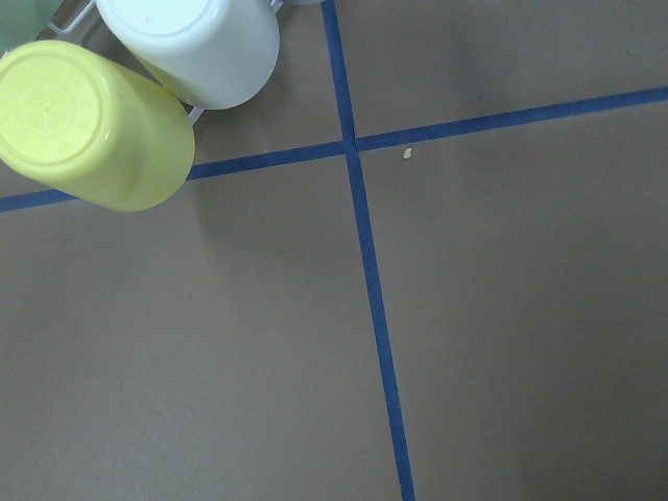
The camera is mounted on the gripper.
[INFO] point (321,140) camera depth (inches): 13.8
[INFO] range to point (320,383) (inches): 14.1
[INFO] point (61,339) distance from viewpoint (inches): 14.1
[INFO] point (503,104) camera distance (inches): 13.7
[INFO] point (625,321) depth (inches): 13.9
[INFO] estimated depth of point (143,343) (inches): 14.1
